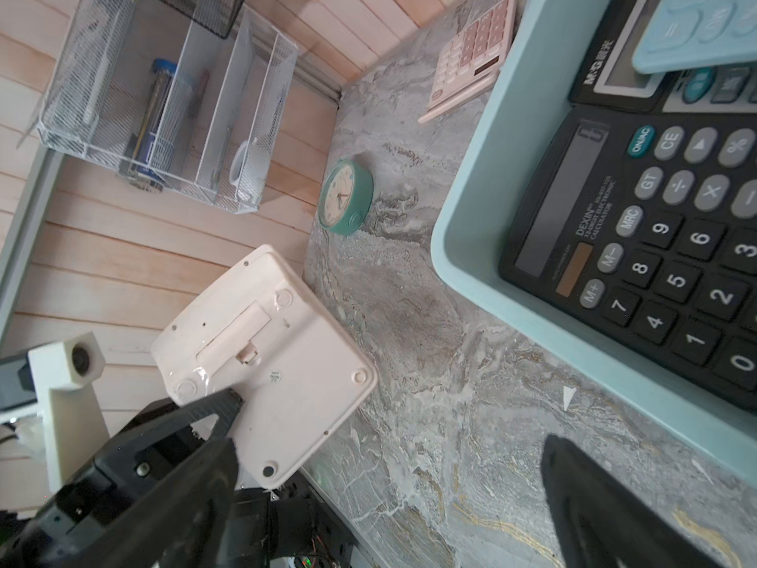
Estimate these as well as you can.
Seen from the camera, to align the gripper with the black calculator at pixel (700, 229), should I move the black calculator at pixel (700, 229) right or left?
left
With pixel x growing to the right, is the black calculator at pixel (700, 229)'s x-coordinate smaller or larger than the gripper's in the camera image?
larger
